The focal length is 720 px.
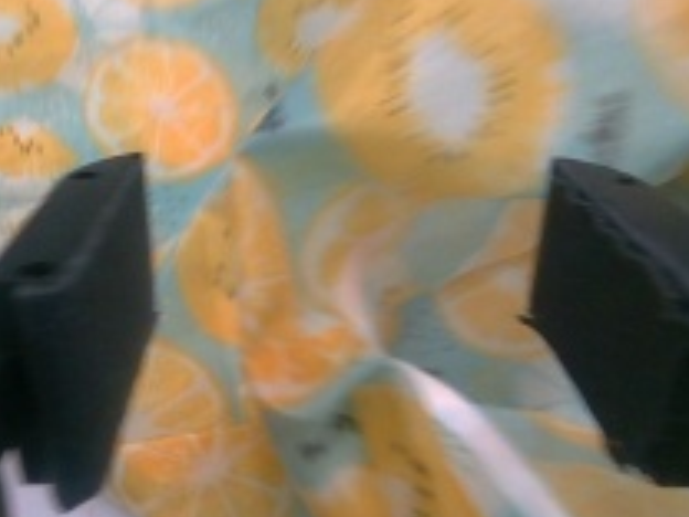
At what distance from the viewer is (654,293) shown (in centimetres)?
8.1

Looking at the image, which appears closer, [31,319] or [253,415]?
[31,319]

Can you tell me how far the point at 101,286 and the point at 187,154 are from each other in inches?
5.53

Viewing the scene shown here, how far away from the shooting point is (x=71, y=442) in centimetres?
8.3

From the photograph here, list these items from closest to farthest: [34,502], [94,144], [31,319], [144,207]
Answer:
[31,319], [144,207], [34,502], [94,144]

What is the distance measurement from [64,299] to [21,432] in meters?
0.019

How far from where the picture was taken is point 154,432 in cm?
18.9

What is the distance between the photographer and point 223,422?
192mm

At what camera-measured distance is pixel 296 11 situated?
0.253m

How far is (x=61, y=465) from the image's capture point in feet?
0.277

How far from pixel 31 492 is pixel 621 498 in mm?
162

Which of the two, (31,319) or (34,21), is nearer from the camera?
(31,319)

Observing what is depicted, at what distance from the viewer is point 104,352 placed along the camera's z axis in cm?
9.0

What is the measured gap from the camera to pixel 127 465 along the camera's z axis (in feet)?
0.605

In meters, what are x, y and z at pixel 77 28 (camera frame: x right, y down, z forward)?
(-0.087, -0.075, 0.231)

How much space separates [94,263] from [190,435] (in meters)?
0.115

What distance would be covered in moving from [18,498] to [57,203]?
11.9 cm

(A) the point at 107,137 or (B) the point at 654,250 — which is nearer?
(B) the point at 654,250

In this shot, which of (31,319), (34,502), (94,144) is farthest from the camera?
(94,144)

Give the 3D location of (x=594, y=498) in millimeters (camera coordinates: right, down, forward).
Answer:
(70, 68, 205)

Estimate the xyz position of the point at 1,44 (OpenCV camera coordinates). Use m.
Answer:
(-0.108, -0.068, 0.222)

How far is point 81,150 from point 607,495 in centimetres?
18.5

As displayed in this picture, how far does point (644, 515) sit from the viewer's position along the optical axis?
0.205m
